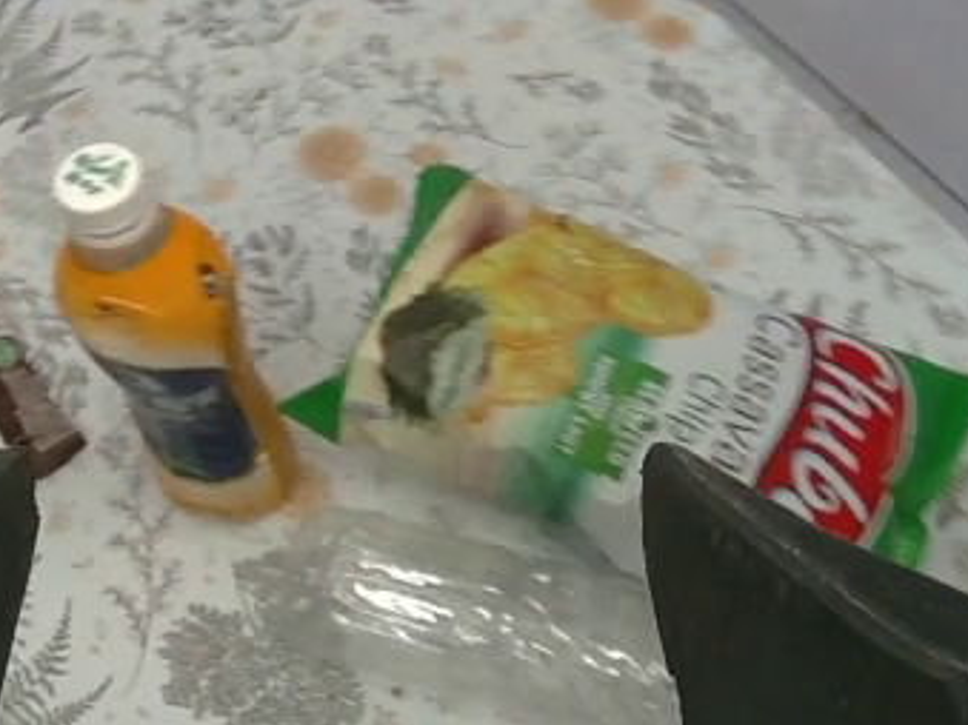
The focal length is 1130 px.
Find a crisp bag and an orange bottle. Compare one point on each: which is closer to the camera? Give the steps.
Crisp bag: pixel (575, 346), depth ≈ 44.4 cm
Orange bottle: pixel (167, 346), depth ≈ 39.2 cm
Comparison: 39.2 < 44.4
Answer: orange bottle
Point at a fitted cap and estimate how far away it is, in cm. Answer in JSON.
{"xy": [109, 178], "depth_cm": 35.7}
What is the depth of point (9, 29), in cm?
72.4
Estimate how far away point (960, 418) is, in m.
0.48
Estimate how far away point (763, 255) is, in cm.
57.2
